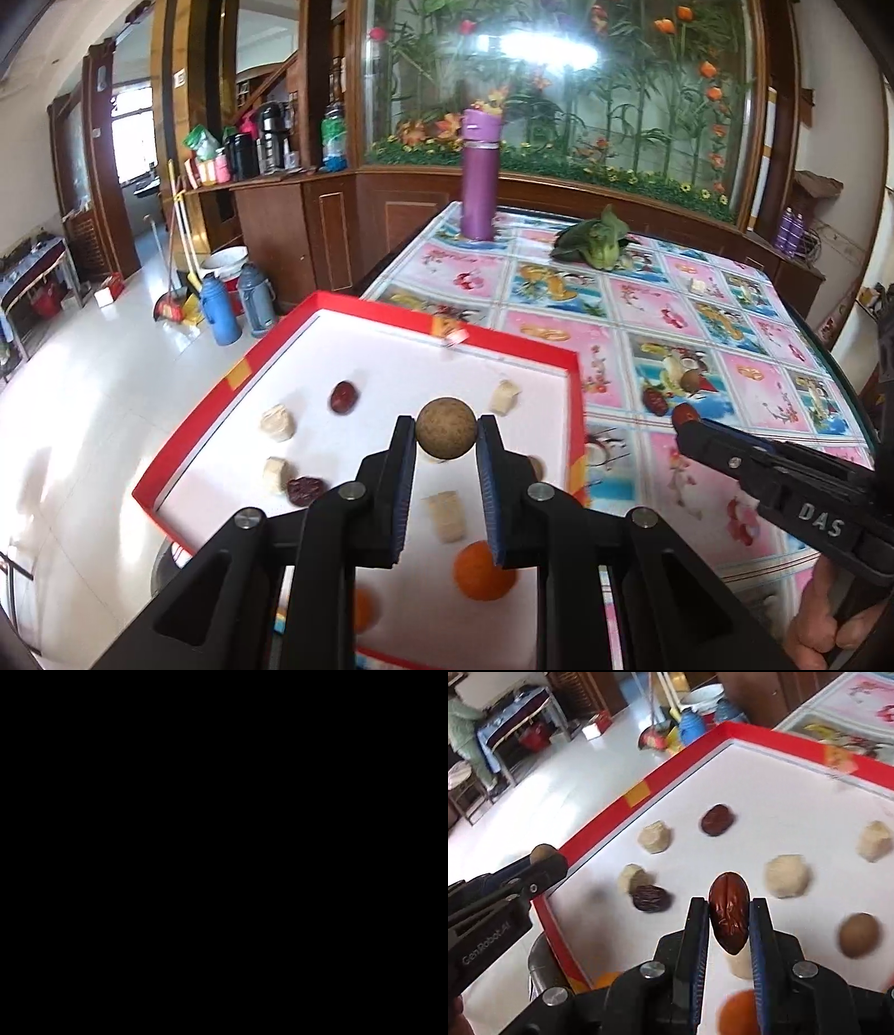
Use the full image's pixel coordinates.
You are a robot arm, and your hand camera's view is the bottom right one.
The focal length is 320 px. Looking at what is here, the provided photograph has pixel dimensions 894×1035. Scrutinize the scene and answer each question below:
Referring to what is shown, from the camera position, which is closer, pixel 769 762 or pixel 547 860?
pixel 547 860

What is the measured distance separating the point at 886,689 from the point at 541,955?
50.8cm

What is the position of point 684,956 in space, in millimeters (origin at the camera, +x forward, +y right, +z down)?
(89, 3, 29)

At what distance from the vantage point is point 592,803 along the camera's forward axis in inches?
83.64

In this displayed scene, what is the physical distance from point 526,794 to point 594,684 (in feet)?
4.71

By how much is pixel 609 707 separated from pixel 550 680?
138.4 centimetres

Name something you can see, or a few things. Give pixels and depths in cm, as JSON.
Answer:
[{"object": "wrinkled red date", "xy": [729, 918], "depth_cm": 11.4}]

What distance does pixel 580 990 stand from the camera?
0.19 metres

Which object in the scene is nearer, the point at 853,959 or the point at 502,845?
the point at 853,959

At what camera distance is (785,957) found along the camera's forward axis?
8.6cm

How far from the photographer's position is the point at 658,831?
0.26 m

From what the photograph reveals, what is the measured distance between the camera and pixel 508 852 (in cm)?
221.8

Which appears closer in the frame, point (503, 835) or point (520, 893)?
point (520, 893)

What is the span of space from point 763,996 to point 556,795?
2.65 meters

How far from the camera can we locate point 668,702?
2.08 metres

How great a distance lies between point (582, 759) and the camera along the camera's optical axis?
284.0 centimetres

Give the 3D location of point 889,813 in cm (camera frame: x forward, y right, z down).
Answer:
(20.1, 16.2, -2.8)

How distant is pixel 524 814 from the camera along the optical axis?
2.56 metres
